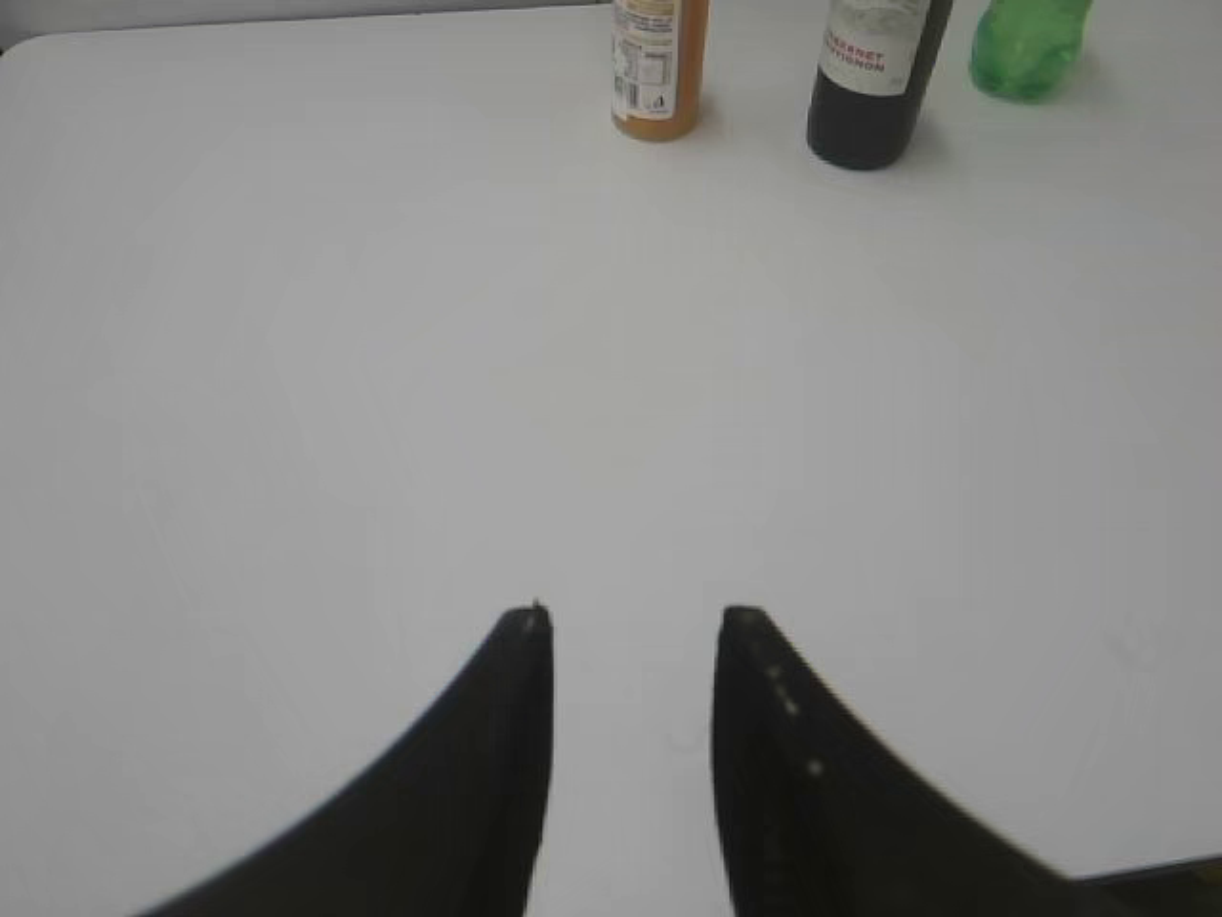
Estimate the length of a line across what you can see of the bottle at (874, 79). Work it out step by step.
Actual size ≈ 5.1 cm
Endpoints: (820, 68), (924, 89)
Apparent size = √((924 - 820)² + (89 - 68)²) = 106 px
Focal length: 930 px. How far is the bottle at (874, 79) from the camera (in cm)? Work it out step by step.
Distance from the camera = focal length × actual size / apparent size = 930 × 5.1 / 106 = 44.7 cm
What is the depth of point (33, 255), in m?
0.41
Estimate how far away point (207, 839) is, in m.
0.27
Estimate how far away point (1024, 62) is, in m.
0.51
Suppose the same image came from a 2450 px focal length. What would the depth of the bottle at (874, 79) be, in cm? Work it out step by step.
Distance from the camera = focal length × actual size / apparent size = 2450 × 5.1 / 106 = 117.9 cm
